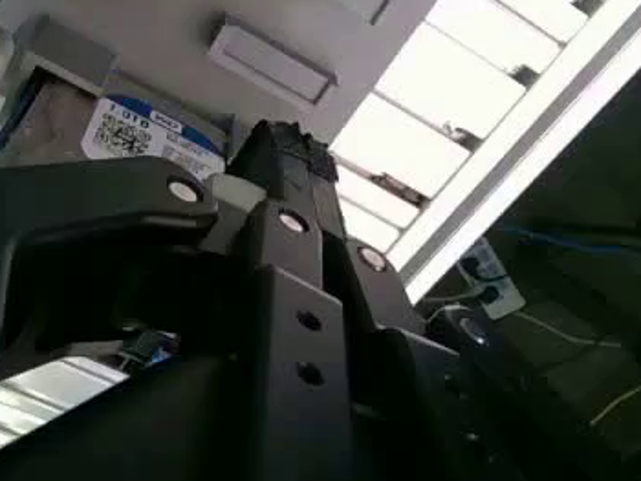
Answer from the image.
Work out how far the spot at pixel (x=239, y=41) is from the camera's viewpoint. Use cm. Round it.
Roughly 31cm from the viewpoint.

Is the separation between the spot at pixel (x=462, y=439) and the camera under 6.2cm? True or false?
False.

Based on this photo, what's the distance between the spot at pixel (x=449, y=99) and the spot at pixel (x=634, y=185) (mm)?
It's about 1109mm.

